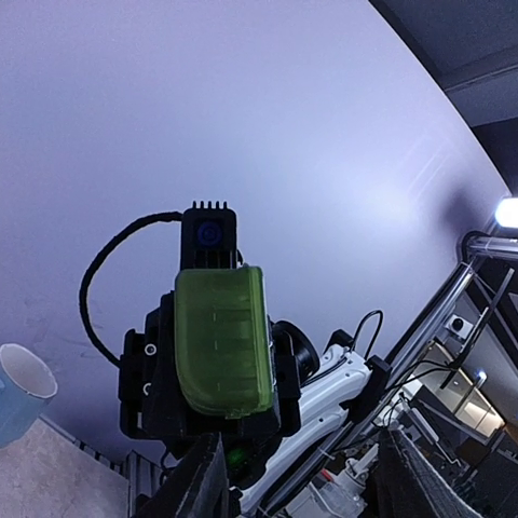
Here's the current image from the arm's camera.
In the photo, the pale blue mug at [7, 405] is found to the left of the gripper.
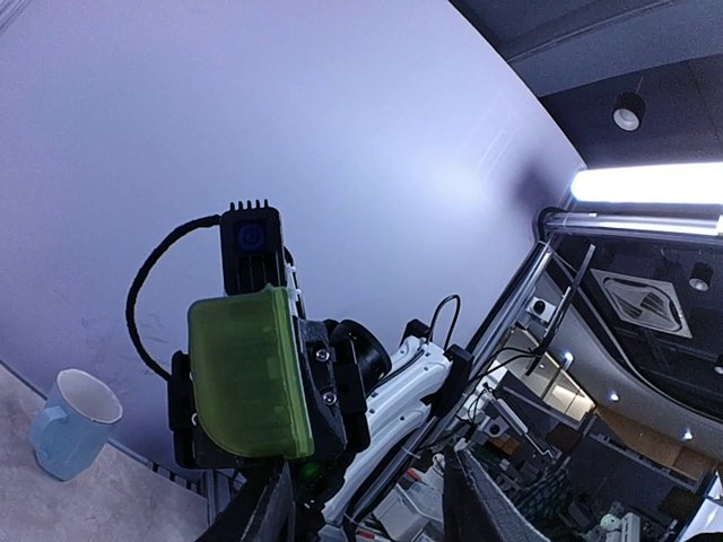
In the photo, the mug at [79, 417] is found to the left of the gripper.
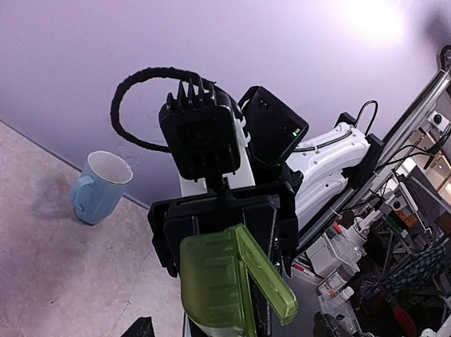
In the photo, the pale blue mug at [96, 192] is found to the left of the gripper.
